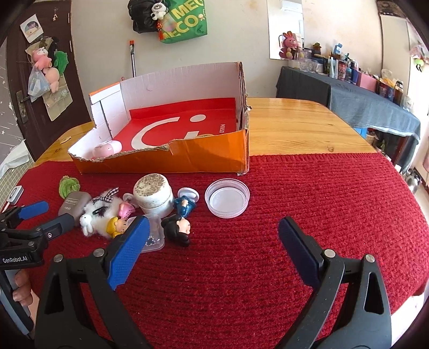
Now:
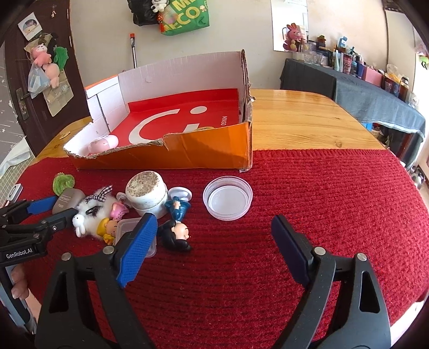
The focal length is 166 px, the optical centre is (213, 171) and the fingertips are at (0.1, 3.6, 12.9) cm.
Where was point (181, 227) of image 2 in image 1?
[185, 223]
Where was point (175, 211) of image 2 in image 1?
[182, 207]
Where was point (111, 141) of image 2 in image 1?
[116, 146]
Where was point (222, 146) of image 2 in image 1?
[222, 152]
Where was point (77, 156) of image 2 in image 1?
[82, 159]
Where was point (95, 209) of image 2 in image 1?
[102, 210]
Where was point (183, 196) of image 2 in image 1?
[190, 196]
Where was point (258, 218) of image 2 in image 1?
[255, 216]
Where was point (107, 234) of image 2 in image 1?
[117, 232]
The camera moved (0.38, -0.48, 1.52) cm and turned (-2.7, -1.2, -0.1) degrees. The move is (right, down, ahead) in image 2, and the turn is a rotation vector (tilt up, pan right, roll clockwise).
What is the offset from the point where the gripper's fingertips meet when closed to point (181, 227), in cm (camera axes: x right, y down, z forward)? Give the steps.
Same point in image 1: (185, 223)
Lens distortion: small
Corrected for the turn = (185, 223) rotated by (2.7, 1.2, 0.1) degrees = (189, 214)
Disparity in y = 214 - 227 = -13 px
Pixels from centre = 214 - 171 = 43 px
Depth = (focal length * move down - pixels from centre * move ahead) / disparity = (166 * (-0.48) - 43 * 1.52) / (-13) = (-79.68 - 65.36) / (-13) = -145.04 / (-13) = 11.2 cm
Right of the camera ~ -2.2 cm
Down from the camera ~ 4.0 cm
Offset = (right, down, depth) - fingertips = (-2.2, 4.0, 11.2) - (0.1, 3.6, 12.9) = (-2.3, 0.4, -1.7) cm
Is that point where the fingertips would close? maybe
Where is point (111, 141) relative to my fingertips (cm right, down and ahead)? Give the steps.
Same point in image 1: (116, 146)
Lens distortion: too large to triangulate
Depth by eye ~ 21.2 cm
Right of the camera ~ -15.2 cm
Down from the camera ~ -4.5 cm
Offset = (right, down, depth) - fingertips = (-15.2, -4.5, 21.2) - (0.1, 3.6, 12.9) = (-15.3, -8.1, 8.3) cm
Is that point where the fingertips would close? no
